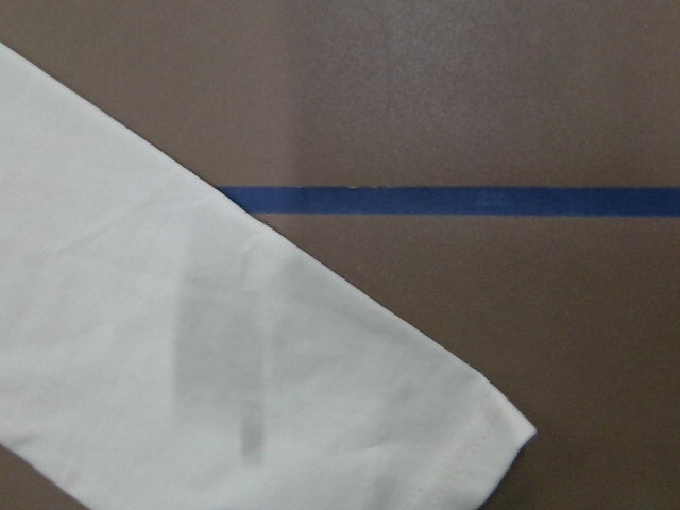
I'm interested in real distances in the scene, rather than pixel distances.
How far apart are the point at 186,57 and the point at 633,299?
0.19 m

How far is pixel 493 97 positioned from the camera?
176mm

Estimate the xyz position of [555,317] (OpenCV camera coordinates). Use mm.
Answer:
(74, 22, 170)

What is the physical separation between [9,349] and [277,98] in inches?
5.71

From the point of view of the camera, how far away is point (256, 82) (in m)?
0.19

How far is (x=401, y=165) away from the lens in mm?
179

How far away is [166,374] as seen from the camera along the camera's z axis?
185 mm

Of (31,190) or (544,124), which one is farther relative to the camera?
(31,190)

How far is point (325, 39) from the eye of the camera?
0.604 ft

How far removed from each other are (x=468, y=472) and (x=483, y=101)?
0.13 m

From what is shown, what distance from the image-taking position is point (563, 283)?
170 millimetres

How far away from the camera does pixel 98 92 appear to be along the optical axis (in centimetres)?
19.4

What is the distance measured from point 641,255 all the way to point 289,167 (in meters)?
0.13

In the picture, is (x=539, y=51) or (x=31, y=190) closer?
(x=539, y=51)

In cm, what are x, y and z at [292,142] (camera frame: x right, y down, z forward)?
(-1.8, -4.1, 18.4)

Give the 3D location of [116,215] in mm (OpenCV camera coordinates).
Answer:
(-87, -15, 190)

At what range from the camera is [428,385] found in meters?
0.17

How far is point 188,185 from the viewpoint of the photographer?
0.19 m

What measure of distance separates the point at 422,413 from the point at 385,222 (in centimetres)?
6.9

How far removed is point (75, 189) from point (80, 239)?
0.065ft
